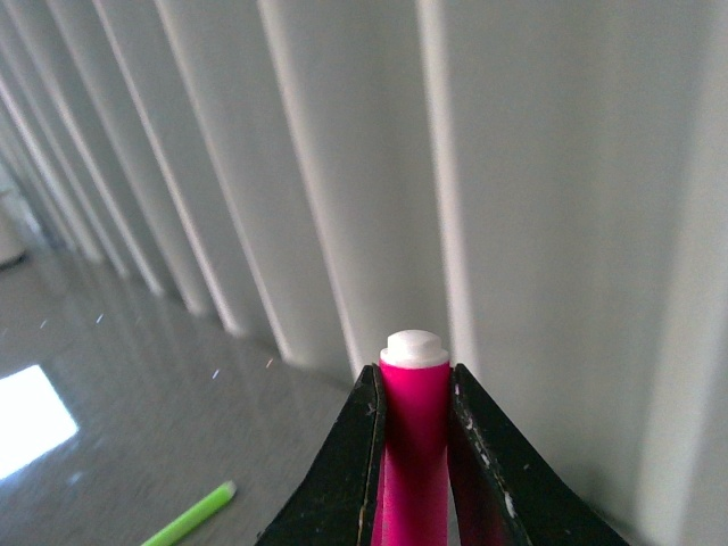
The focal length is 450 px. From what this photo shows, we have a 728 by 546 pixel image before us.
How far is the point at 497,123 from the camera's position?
281 mm

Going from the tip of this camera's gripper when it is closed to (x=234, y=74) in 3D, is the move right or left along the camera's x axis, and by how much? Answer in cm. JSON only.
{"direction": "left", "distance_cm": 13.1}

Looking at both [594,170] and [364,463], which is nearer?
[364,463]

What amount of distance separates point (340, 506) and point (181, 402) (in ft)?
2.089

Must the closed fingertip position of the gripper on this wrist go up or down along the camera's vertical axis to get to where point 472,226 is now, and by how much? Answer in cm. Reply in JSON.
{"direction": "up", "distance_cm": 5.8}

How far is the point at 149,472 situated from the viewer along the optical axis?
51.5cm

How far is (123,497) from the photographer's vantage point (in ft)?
1.603

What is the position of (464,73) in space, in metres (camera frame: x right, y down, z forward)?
(0.060, -0.123, 0.269)

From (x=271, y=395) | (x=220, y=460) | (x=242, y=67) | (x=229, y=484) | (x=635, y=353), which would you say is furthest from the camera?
(x=271, y=395)

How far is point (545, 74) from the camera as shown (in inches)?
10.56

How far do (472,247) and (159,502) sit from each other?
0.420 meters

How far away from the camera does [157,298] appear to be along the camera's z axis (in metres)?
0.994

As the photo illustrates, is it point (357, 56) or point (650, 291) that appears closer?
point (650, 291)

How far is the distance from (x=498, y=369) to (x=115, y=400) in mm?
571

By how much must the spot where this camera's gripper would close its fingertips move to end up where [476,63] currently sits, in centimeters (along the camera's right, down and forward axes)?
(5.8, -15.0, 16.7)

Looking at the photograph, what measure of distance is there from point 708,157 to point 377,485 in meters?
0.242

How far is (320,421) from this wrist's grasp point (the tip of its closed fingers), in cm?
47.1

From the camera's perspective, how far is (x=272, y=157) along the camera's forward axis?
46.3 cm

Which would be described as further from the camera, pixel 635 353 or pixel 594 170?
pixel 635 353

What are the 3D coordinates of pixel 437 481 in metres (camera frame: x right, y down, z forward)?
(0.015, 0.041, 0.091)

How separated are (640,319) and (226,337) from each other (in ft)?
2.070

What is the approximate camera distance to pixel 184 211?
2.058 ft

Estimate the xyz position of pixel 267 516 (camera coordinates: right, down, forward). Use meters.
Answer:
(-0.093, 0.230, 0.433)

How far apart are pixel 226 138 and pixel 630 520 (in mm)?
523

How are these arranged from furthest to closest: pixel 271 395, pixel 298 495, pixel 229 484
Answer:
pixel 271 395 → pixel 229 484 → pixel 298 495

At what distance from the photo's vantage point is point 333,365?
0.605 m

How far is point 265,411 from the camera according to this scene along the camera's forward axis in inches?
22.72
